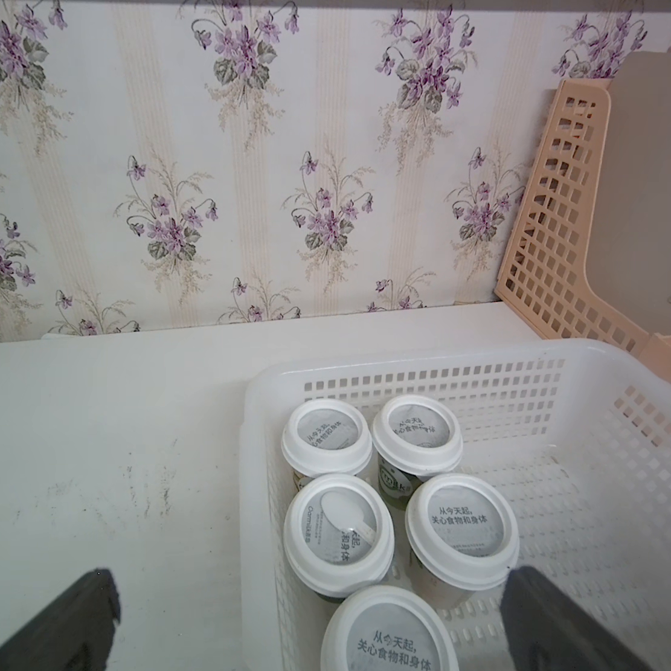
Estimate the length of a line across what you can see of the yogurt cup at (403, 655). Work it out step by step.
Physical span ≈ 6.8 cm
Opposite edges: (321, 655), (455, 655)
Span in pixels = 455 - 321 = 134 px
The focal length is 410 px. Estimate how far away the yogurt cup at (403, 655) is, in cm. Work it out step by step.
Distance from the camera = focal length × physical span / span in pixels = 410 × 6.8 / 134 = 20.8 cm
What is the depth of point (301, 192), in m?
0.534
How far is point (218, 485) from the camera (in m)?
0.377
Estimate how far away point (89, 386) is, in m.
0.474
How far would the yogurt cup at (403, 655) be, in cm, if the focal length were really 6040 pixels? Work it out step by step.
Distance from the camera = focal length × physical span / span in pixels = 6040 × 6.8 / 134 = 306.5 cm
